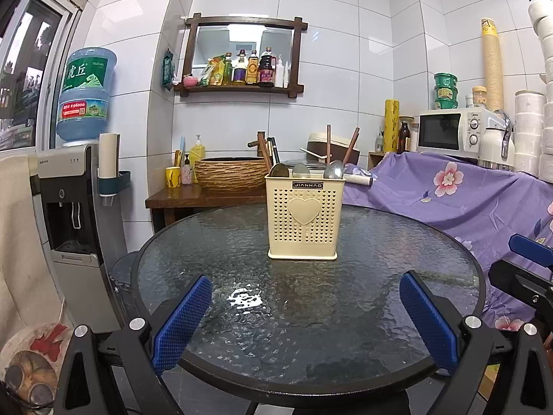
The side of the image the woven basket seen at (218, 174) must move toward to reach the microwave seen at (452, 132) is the right.
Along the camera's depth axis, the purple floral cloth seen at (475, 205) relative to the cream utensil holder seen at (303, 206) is farther.
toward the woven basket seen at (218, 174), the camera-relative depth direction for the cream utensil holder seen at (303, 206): farther
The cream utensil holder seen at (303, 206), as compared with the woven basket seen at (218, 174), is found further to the right in the image.
